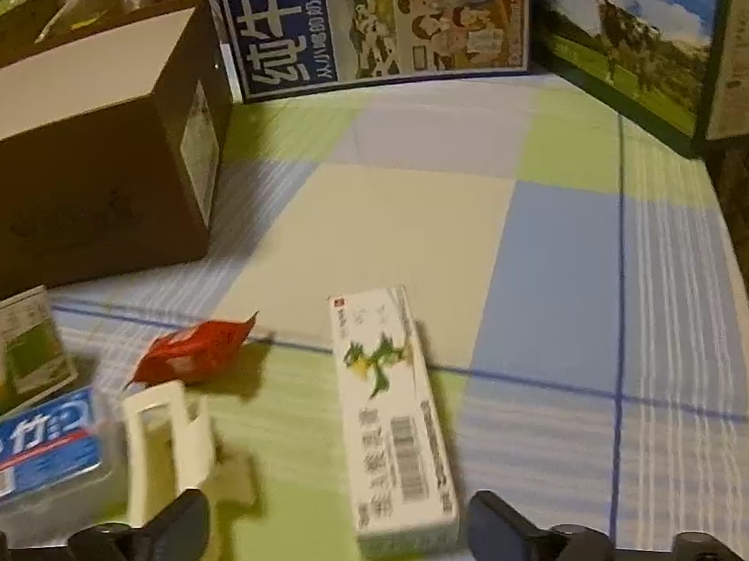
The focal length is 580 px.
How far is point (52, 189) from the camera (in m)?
0.304
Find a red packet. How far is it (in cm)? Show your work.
Location: (193, 351)
Edge pixels: (137, 364), (244, 342)
Apparent size = √((244 - 137)² + (364 - 342)²) = 109 px
Physical size ≈ 5.6 cm
Distance from the camera = focal length × physical size / apparent size = 580 × 5.6 / 109 = 29.8 cm
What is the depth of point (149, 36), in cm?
41.8
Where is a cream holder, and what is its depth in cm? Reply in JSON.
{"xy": [170, 447], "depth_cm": 24.4}
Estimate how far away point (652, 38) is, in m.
0.345
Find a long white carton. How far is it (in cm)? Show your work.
Location: (393, 424)
Edge pixels: (340, 432), (437, 415)
Apparent size = √((437 - 340)² + (432 - 415)²) = 98 px
Physical size ≈ 4.0 cm
Distance from the camera = focal length × physical size / apparent size = 580 × 4.0 / 98 = 23.7 cm
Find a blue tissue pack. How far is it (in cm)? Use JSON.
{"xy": [35, 455], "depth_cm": 23.6}
